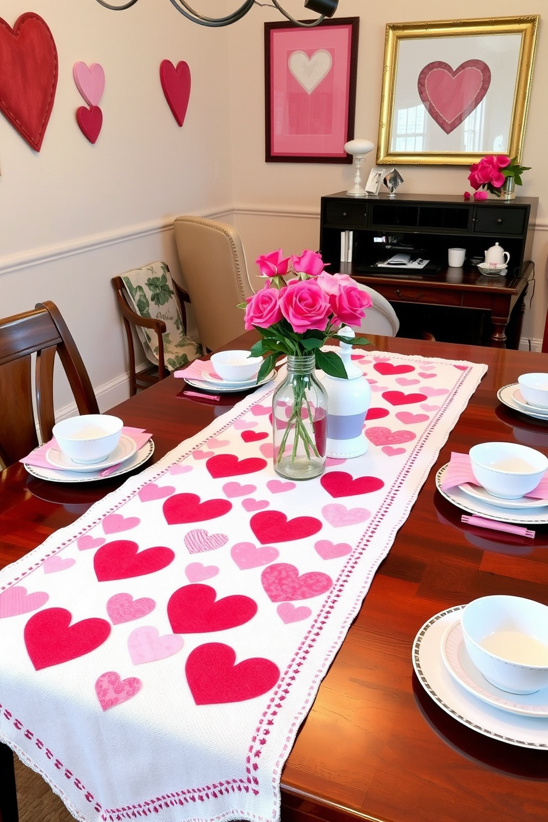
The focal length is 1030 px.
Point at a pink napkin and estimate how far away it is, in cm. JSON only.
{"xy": [45, 447], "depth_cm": 198.9}
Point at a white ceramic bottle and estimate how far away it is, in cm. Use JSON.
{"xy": [347, 405], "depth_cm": 191.4}
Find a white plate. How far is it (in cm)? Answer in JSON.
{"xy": [92, 474], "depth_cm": 190.3}
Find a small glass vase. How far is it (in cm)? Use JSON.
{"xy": [300, 422], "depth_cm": 186.8}
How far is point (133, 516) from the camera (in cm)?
177.6
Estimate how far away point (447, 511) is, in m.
1.797
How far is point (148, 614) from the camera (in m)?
1.545
